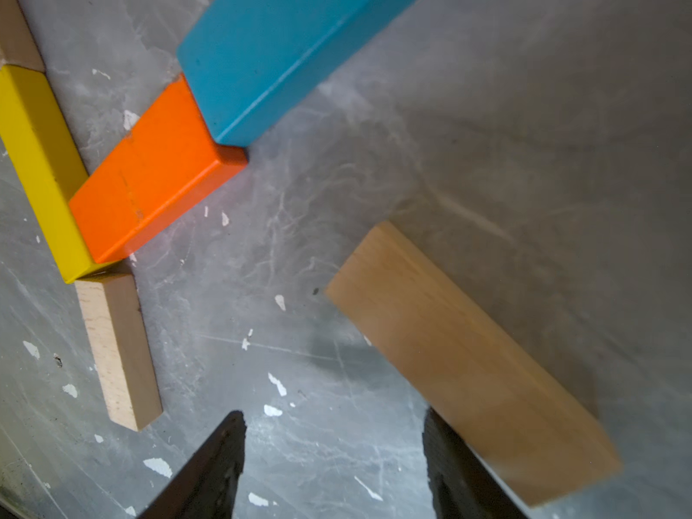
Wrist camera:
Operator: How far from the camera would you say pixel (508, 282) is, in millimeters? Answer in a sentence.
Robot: The range from the camera to pixel (508, 282) is 83 mm.
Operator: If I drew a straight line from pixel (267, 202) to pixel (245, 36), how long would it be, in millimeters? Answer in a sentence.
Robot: The distance separating pixel (267, 202) and pixel (245, 36) is roughly 46 mm.
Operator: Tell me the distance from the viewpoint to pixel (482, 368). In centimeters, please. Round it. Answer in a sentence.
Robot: Looking through the camera, pixel (482, 368) is about 7 cm away.
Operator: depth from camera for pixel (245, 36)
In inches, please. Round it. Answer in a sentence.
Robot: Along the camera's viewing axis, pixel (245, 36) is 3 in out.
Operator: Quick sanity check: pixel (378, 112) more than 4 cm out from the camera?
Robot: Yes
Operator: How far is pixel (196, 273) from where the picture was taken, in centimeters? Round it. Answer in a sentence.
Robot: The distance from the camera to pixel (196, 273) is 13 cm.
